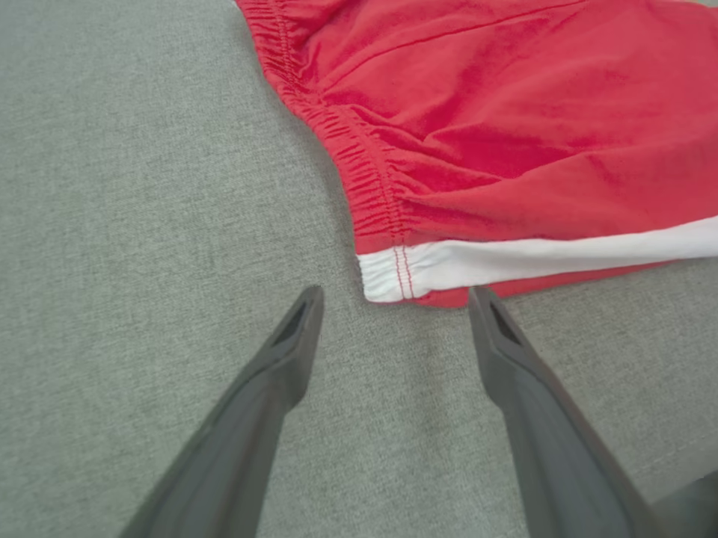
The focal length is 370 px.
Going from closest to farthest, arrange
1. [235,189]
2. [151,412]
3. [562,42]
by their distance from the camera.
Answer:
[151,412]
[235,189]
[562,42]

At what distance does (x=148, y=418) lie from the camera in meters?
0.127

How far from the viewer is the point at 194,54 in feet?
0.614

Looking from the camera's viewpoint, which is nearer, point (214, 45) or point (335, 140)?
point (335, 140)

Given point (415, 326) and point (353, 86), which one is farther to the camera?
point (353, 86)

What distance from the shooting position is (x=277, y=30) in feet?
0.526

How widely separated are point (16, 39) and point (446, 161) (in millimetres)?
251

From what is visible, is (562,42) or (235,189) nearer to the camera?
(235,189)

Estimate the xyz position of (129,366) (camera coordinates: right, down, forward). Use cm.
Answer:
(-7.8, 3.3, 13.1)

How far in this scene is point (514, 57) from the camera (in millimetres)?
175

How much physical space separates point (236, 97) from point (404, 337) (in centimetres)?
13.4

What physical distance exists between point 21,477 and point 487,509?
149 millimetres

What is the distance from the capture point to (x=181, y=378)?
0.428 ft

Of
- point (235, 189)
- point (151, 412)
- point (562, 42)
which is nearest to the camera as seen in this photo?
point (151, 412)

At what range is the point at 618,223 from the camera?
0.132m

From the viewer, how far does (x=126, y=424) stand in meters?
0.126

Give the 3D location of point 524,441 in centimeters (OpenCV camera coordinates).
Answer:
(3.1, 3.3, 6.8)

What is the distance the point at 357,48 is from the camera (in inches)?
6.58

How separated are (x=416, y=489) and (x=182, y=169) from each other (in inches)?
5.95

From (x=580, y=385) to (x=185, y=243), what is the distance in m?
0.158

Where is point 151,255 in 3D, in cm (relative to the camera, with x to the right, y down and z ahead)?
(-7.8, -0.5, 14.4)

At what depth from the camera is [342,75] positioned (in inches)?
6.38

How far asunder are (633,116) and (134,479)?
0.825 ft
